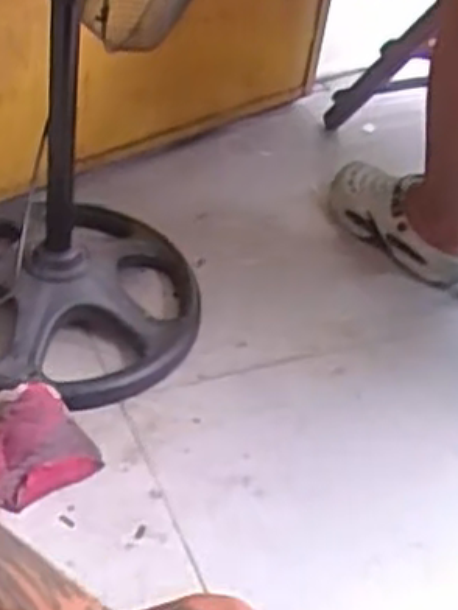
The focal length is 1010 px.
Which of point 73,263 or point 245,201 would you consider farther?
point 245,201

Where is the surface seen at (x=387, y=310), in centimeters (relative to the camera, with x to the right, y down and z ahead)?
(24.1, 0.5, 160.1)

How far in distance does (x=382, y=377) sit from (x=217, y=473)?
290 millimetres

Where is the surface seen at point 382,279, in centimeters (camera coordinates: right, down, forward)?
(24.5, -4.5, 166.8)

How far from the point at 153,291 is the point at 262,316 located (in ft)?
0.602

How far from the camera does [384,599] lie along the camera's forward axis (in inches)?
49.52

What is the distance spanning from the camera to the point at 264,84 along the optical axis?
1.999 m

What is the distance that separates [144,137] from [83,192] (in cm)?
17.8

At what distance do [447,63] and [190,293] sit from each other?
51.1 centimetres

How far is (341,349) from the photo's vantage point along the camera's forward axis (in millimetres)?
1520

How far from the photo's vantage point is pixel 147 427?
1407mm

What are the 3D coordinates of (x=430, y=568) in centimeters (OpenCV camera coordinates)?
(23.3, 30.6, 127.1)

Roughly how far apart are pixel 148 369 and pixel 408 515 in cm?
38.4

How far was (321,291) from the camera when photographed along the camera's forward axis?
5.332ft

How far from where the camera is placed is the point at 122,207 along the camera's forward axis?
1.743 m

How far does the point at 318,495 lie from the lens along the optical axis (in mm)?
1336

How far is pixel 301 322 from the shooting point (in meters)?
1.554

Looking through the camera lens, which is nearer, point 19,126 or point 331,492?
point 331,492

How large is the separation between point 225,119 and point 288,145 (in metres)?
0.135

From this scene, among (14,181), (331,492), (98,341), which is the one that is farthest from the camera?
(14,181)

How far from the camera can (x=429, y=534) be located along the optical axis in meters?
1.293

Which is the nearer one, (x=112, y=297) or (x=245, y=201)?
(x=112, y=297)

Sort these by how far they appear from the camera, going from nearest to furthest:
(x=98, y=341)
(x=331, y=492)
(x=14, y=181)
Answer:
1. (x=331, y=492)
2. (x=98, y=341)
3. (x=14, y=181)
